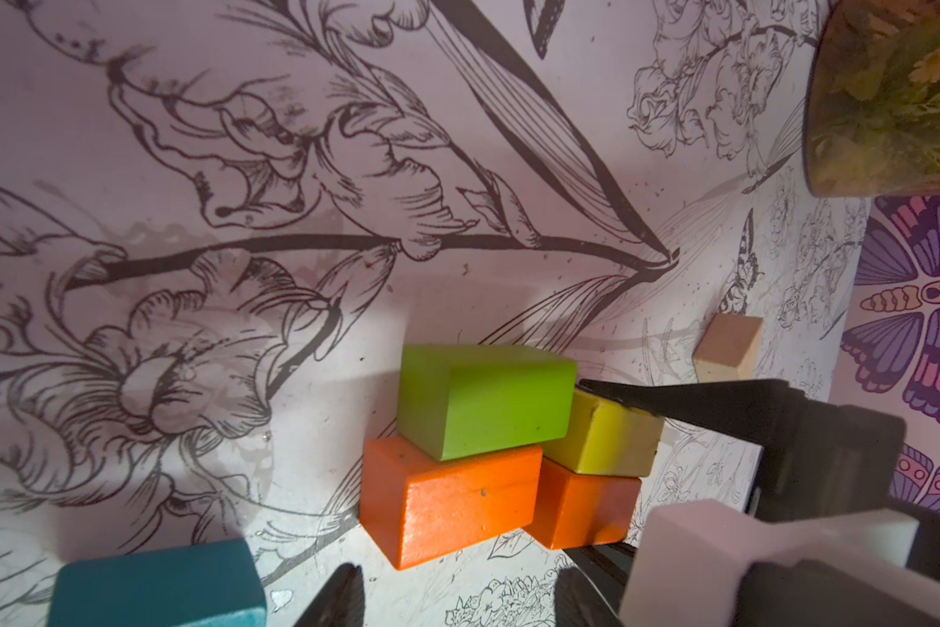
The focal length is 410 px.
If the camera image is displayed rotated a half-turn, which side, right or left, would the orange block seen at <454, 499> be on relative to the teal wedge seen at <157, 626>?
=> left
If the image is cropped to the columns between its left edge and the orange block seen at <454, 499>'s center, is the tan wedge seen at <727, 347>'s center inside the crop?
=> no
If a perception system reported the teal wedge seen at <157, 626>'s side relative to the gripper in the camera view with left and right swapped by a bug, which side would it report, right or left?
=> right
